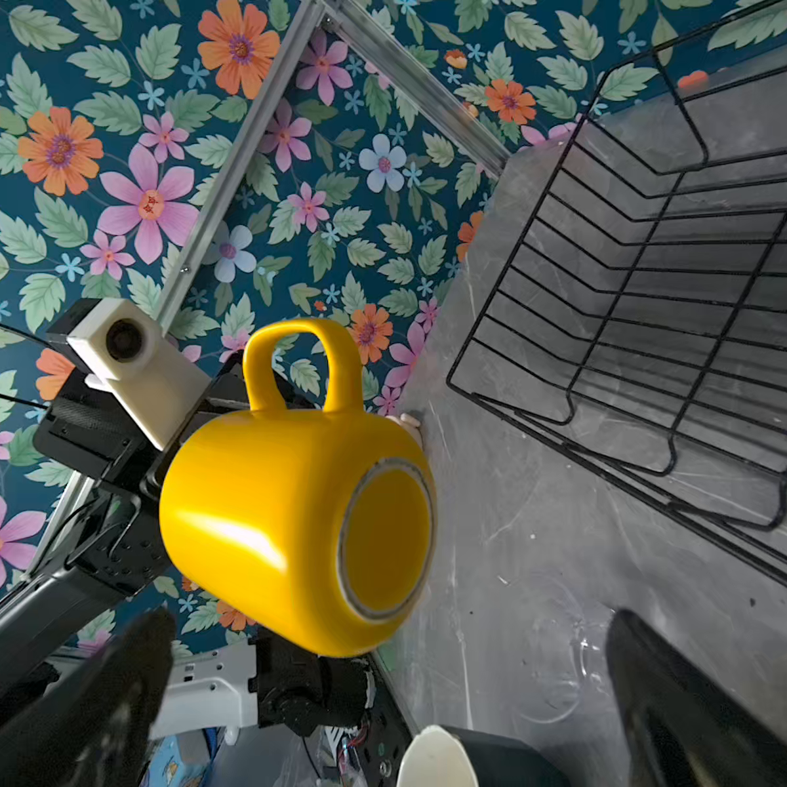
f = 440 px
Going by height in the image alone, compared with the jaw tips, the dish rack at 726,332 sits higher.
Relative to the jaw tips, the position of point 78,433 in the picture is higher.
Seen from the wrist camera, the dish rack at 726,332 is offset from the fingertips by 11.1 inches right.
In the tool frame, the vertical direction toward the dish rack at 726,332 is down.
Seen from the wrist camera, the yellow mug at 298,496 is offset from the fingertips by 0.9 inches left.
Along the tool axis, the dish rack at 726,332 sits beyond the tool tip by 10.7 inches.
